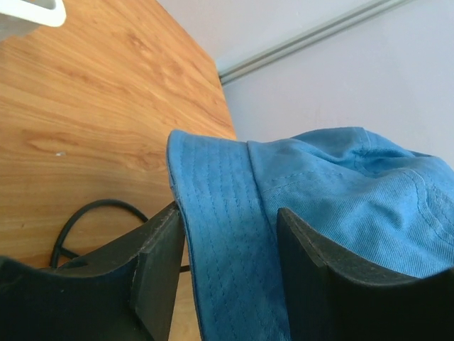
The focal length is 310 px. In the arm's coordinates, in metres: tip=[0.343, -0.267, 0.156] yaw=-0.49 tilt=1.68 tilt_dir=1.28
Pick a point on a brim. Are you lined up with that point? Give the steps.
Brim: at (230, 234)
Going straight down, the gripper lands at: (231, 211)
Gap right in the picture ≈ 0.000 m
Gap up in the picture ≈ -0.015 m
Picture right, in the arm's axes = (cos(yaw), sin(yaw)) = (cos(-0.49), sin(-0.49)) = (0.882, -0.471)
Picture up, in the arm's axes = (-sin(yaw), cos(yaw)) = (0.471, 0.882)
Move = gap right × picture right + gap up × picture up = 0.000 × (0.882, -0.471) + (-0.015) × (0.471, 0.882) = (-0.007, -0.013) m
New position = tip + move = (0.343, -0.267) + (-0.007, -0.013) = (0.336, -0.280) m
Distance to move = √((-0.007)² + (-0.013)²) = 0.015 m
Lined up (within 0.02 m)? 0.015 < 0.02, so yes
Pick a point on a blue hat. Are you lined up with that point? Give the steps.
Blue hat: at (379, 195)
Going straight down, the gripper lands at: (231, 211)
Gap right in the picture ≈ 0.028 m
Gap up in the picture ≈ 0.006 m
Picture right, in the arm's axes = (cos(yaw), sin(yaw)) = (cos(-0.49), sin(-0.49)) = (0.882, -0.471)
Picture up, in the arm's axes = (-sin(yaw), cos(yaw)) = (0.471, 0.882)
Move = gap right × picture right + gap up × picture up = 0.028 × (0.882, -0.471) + 0.006 × (0.471, 0.882) = (0.028, -0.008) m
New position = tip + move = (0.343, -0.267) + (0.028, -0.008) = (0.371, -0.275) m
Distance to move = √(0.028² + (-0.008)²) = 0.029 m
Lined up (within 0.02 m)? 0.029 ≥ 0.02, so no
